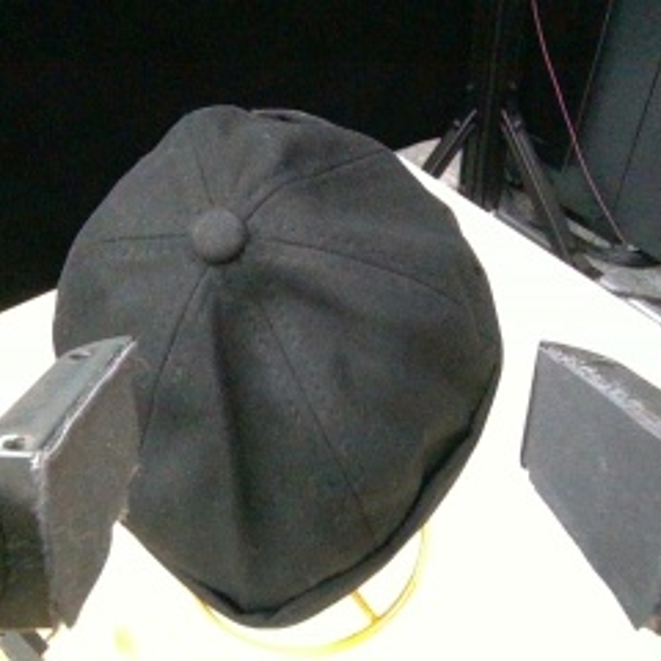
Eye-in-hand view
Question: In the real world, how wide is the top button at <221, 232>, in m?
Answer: 0.016

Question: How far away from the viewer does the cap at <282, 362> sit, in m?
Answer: 0.177

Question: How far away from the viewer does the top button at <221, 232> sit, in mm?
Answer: 169

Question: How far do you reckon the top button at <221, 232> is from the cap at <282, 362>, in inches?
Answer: 1.6

